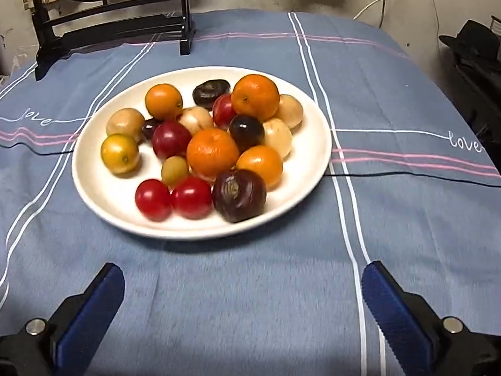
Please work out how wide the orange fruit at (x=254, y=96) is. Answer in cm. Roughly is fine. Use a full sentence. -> The orange fruit at (x=254, y=96) measures 4 cm across.
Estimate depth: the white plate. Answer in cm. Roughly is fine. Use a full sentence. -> The camera is separated from the white plate by 24 cm.
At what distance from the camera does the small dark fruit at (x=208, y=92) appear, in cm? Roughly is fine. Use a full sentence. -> The small dark fruit at (x=208, y=92) appears at a camera distance of 32 cm.
